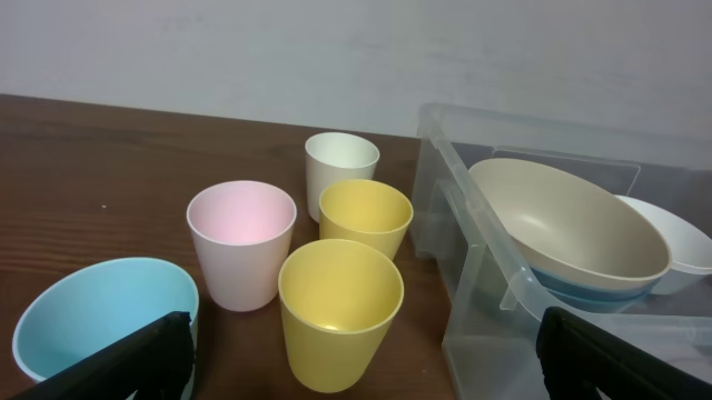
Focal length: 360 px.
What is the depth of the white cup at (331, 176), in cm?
36.5
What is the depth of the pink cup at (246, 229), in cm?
28.0
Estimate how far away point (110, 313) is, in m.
0.208
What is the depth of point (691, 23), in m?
0.560
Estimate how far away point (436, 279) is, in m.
0.350
